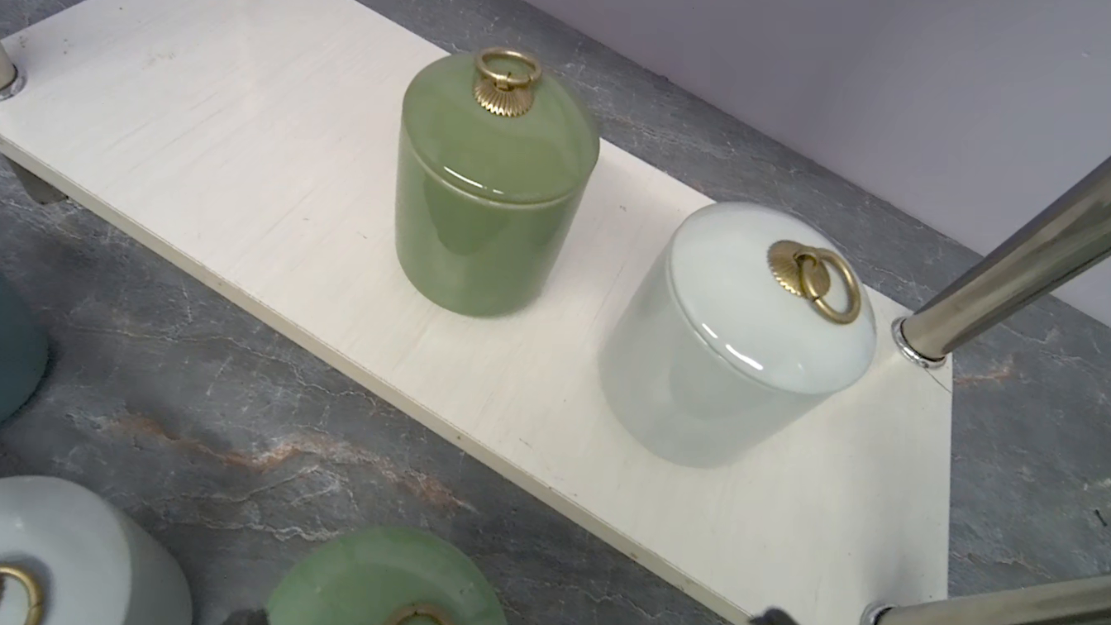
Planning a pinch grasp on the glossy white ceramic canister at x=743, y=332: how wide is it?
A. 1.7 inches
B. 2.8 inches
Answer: B
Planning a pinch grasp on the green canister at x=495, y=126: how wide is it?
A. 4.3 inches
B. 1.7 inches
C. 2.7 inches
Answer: C
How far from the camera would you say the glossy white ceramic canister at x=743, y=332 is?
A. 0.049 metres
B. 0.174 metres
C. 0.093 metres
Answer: B
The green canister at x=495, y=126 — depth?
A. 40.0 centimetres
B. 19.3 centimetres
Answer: B
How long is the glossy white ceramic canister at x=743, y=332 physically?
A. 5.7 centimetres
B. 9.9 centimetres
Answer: B
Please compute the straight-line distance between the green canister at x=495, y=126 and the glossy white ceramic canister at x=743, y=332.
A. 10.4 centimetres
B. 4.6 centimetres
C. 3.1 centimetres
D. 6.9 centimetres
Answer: A
